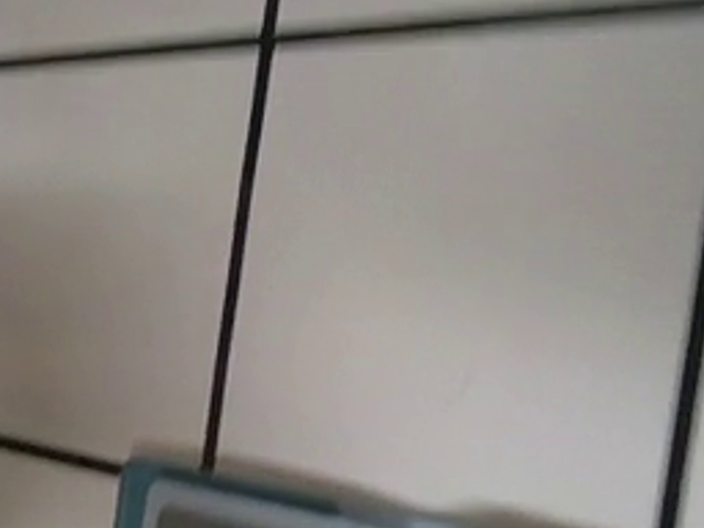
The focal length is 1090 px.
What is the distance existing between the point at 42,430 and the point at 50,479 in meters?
0.013

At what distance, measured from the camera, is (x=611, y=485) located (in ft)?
0.621

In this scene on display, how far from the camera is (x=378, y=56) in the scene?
9.05 inches

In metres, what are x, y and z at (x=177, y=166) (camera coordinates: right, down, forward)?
(-0.041, -0.022, 0.255)

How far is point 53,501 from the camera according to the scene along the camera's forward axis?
0.260 metres

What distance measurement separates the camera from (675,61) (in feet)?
0.647

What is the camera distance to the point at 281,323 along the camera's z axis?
0.232 meters

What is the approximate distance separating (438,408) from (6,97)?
0.155 m

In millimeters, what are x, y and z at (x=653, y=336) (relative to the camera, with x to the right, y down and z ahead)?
(51, 13, 191)

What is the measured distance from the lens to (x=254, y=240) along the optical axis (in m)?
0.239

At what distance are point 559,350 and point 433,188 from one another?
0.137 ft

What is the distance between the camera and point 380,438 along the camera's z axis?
21.5 cm

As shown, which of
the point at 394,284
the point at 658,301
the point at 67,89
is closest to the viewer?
the point at 658,301

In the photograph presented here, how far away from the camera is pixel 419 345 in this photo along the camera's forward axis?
214mm

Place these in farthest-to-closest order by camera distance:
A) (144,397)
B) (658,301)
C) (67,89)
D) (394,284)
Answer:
(67,89), (144,397), (394,284), (658,301)

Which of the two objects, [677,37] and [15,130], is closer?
[677,37]

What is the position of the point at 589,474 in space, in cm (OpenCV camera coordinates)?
(4.1, 3.7, 19.2)

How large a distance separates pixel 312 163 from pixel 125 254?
0.181 feet

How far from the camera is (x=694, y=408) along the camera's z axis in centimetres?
18.5

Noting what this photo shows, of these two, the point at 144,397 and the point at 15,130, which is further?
the point at 15,130

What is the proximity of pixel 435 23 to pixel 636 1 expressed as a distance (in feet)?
0.129
